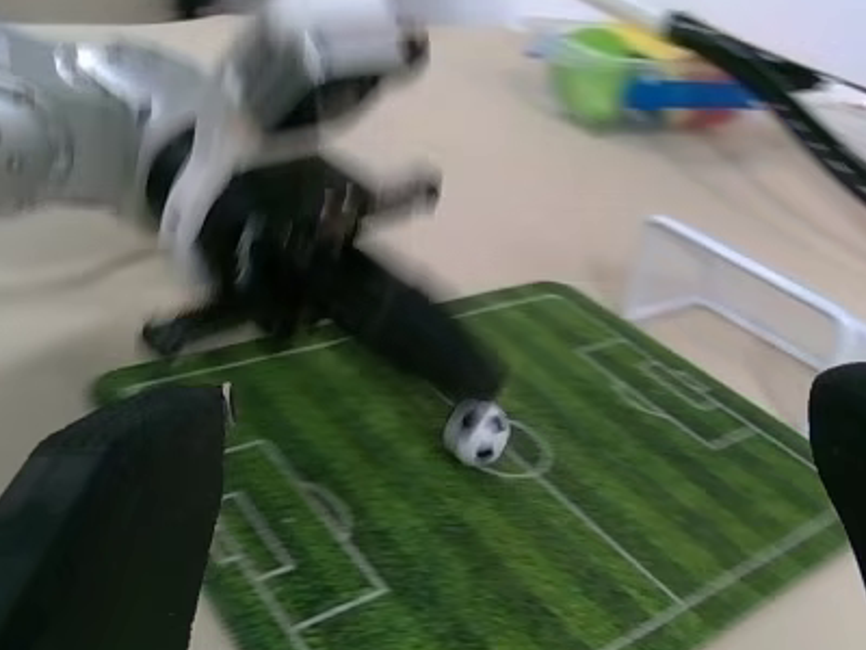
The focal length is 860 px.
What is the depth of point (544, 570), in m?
0.26
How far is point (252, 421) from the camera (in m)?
0.29
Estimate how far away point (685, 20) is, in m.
0.74
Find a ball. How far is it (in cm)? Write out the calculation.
Position in the image: (475, 432)
Edge pixels: (466, 464), (487, 401)
Size in pixels = sqrt((487 - 466)**2 + (464 - 401)**2) = 66 px
True size ~ 2.2 cm
Depth = focal length * true size / size in pixels = 860 * 2.2 / 66 = 28.7 cm
